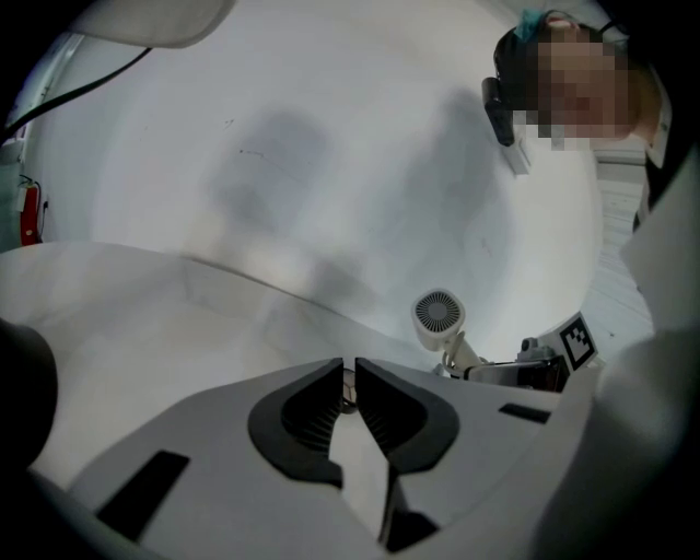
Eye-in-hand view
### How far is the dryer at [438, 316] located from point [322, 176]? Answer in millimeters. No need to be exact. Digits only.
275

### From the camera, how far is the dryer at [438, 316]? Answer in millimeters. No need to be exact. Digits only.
200

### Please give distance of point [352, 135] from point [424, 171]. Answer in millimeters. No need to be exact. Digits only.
145

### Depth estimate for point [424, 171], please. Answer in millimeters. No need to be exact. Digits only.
260

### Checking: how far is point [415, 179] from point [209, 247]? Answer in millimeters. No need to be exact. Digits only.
398

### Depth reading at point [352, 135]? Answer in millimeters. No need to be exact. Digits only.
225

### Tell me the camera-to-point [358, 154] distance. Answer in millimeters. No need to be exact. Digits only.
239

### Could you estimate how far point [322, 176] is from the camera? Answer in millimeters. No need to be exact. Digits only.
244

